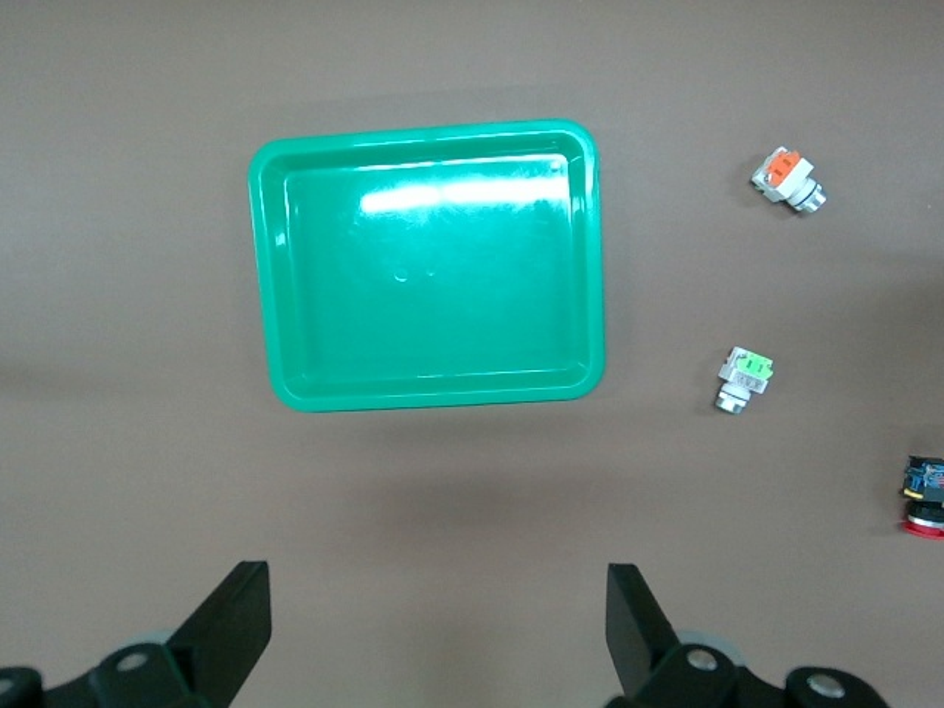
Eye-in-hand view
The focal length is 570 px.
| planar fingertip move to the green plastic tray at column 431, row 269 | 0.036 m to the left / 0.117 m up |
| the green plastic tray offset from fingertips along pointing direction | 0.420 m |
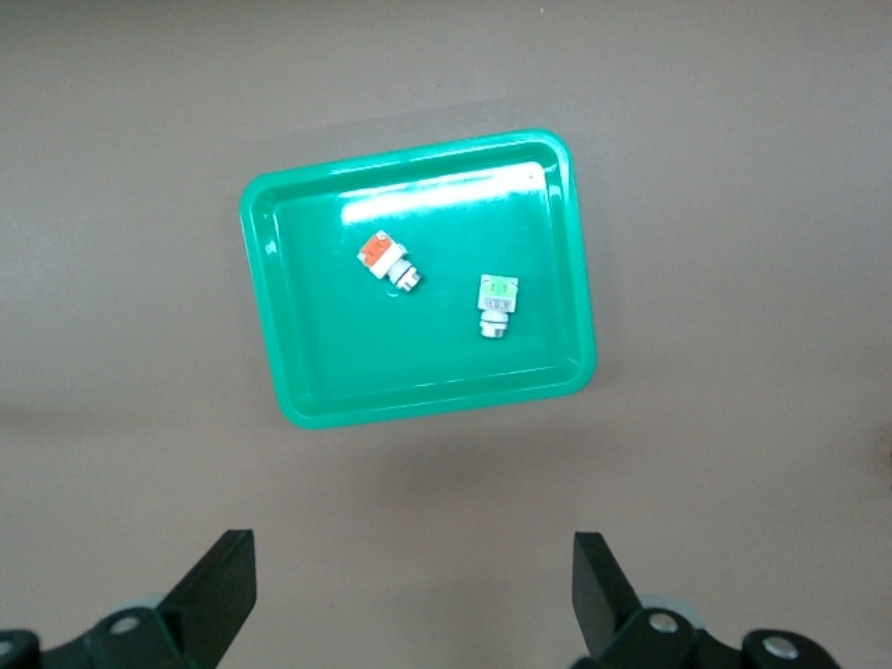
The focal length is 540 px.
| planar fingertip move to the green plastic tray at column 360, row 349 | 0.086 m to the left / 0.017 m up |
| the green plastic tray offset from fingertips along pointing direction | 0.415 m |
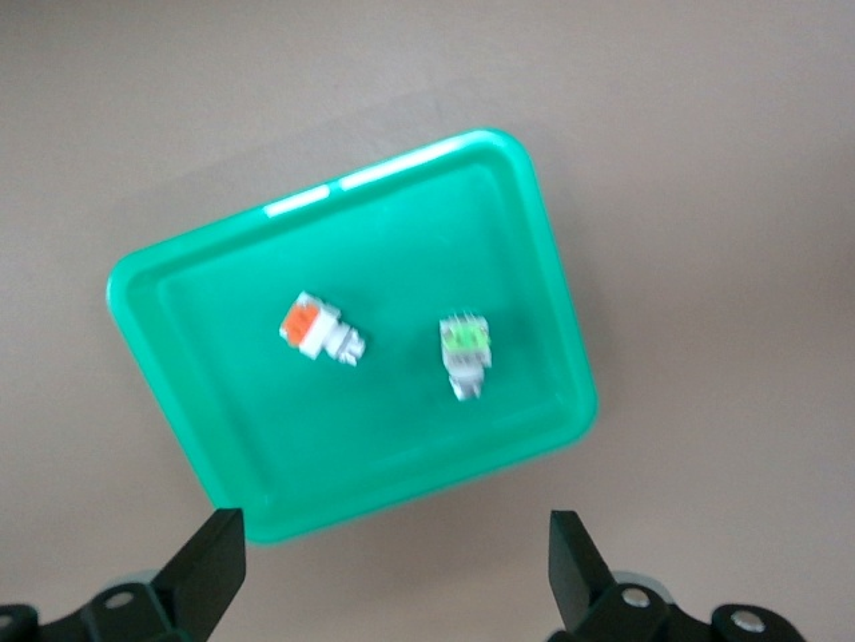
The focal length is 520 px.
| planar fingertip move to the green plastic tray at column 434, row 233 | 0.012 m to the right / 0.114 m up |
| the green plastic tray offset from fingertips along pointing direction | 0.261 m |
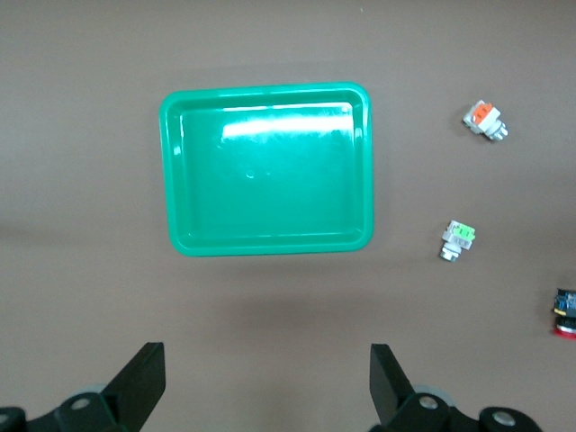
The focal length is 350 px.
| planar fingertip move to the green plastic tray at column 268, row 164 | 0.027 m to the left / 0.117 m up |
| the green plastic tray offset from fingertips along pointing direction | 0.422 m |
